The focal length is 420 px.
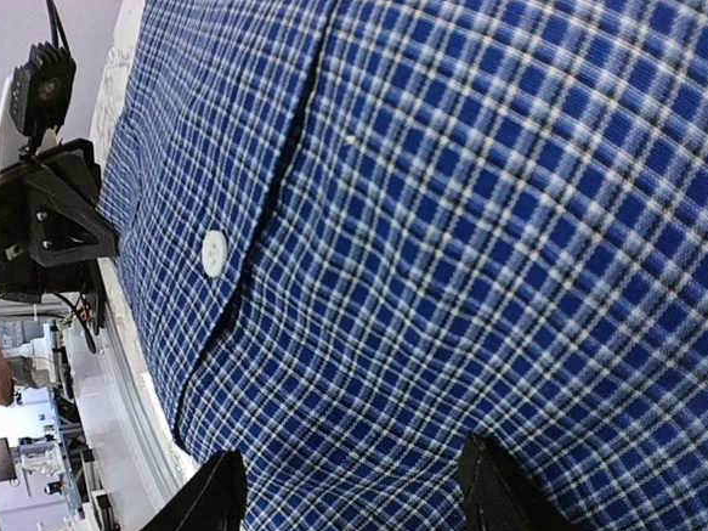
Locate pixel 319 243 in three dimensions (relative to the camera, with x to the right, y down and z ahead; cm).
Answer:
(-0.8, -0.5, 10.0)

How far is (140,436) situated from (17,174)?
0.870 ft

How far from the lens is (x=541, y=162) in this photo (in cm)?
6.5

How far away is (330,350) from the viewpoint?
0.11 metres

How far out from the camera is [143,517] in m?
0.39

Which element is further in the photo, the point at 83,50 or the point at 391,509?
the point at 83,50

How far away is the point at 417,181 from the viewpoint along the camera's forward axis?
81mm

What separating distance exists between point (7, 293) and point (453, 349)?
51.6cm

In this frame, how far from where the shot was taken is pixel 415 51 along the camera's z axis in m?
0.08

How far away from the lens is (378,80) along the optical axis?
82 millimetres

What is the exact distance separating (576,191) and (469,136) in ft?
0.07

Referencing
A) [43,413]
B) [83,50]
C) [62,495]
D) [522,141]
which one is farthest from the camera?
[43,413]

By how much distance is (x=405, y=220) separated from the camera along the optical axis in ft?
0.28

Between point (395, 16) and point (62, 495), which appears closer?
point (395, 16)

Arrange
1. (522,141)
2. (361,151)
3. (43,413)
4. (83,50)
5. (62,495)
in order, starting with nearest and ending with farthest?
(522,141) → (361,151) → (83,50) → (62,495) → (43,413)

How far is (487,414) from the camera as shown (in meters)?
0.09

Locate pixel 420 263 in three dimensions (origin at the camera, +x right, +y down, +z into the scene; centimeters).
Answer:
(1.4, 0.0, 8.5)

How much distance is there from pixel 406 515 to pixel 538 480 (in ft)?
0.12

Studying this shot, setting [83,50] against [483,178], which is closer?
[483,178]

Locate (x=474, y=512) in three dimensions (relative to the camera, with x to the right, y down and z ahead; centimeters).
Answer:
(2.9, 5.9, 8.6)

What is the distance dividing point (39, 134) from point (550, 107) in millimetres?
274

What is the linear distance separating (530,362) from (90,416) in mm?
775

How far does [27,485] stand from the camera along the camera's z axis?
2339mm
